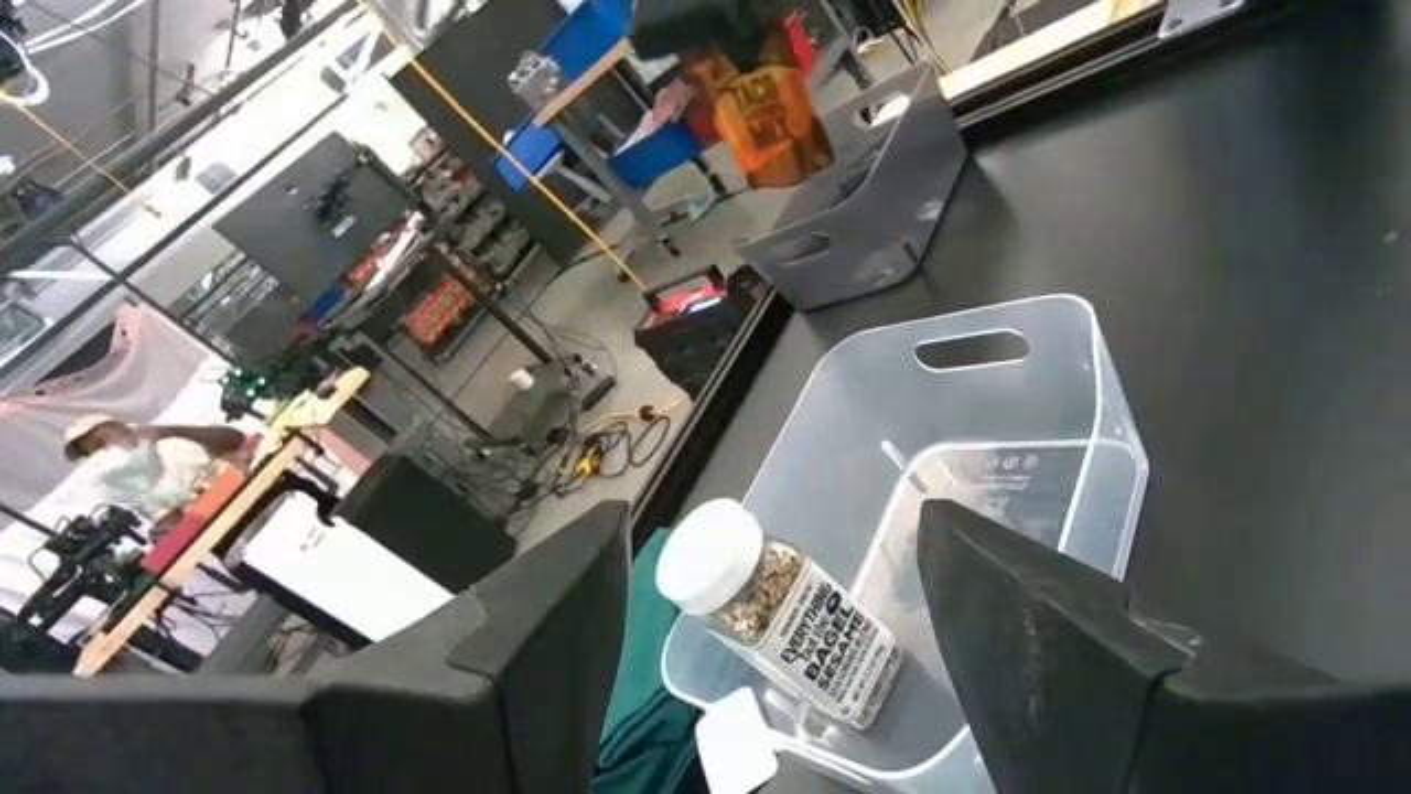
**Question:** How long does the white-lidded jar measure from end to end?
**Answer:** 11.3cm

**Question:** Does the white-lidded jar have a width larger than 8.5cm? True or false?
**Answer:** false

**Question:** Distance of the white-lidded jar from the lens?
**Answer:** 26.4cm

